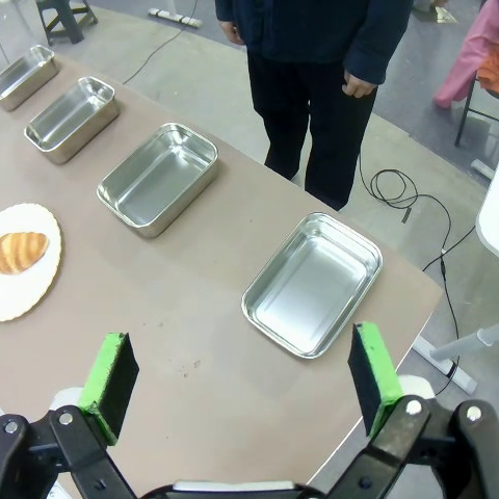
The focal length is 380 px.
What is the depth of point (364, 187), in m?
1.62
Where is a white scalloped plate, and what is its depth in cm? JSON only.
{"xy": [0, 296], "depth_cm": 56.1}
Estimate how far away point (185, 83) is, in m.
2.01
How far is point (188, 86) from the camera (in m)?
1.99
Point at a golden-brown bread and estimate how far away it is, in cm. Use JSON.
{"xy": [17, 252], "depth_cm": 56.4}
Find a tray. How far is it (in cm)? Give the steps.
Position in the image: (304, 296)
Edges: (274, 256), (352, 312)
Span in the image = sqrt((352 - 274)**2 + (312 - 256)**2) = 96 px
Actual span ~ 13.7 cm
Depth = focal length * actual span / span in the image = 380 * 13.7 / 96 = 54.2 cm
